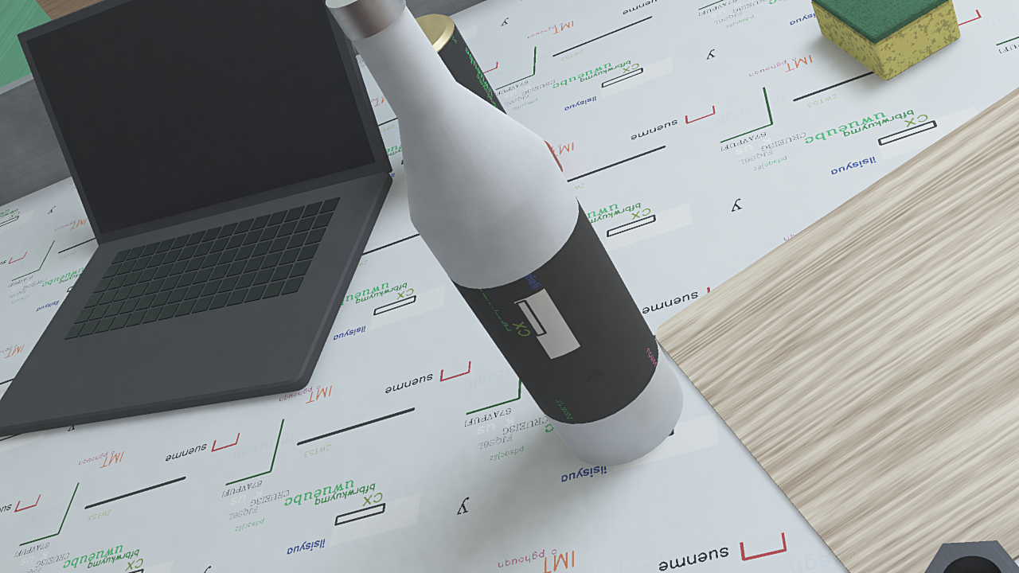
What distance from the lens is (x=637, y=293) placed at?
2.401 ft

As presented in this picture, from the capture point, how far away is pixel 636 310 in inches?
24.04

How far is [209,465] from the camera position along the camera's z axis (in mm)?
809

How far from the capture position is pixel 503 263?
1.769 feet

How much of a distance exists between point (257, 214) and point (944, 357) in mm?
629

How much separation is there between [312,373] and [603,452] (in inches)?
10.93

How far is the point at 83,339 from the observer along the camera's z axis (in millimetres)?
999

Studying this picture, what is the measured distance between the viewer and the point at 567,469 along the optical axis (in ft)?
2.144

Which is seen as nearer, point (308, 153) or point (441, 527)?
point (441, 527)

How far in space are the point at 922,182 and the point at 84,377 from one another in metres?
0.676

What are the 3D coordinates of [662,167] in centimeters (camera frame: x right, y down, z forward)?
(11.0, -8.5, 81.3)

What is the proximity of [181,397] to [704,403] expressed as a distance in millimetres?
424

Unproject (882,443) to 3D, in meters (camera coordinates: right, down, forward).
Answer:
(0.187, 0.079, 0.568)

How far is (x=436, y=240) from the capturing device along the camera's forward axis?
540mm

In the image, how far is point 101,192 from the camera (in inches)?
43.17

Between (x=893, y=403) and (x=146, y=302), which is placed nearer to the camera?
(x=893, y=403)

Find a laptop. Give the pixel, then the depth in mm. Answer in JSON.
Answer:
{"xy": [200, 203], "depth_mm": 1053}

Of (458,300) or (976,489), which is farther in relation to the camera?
(458,300)
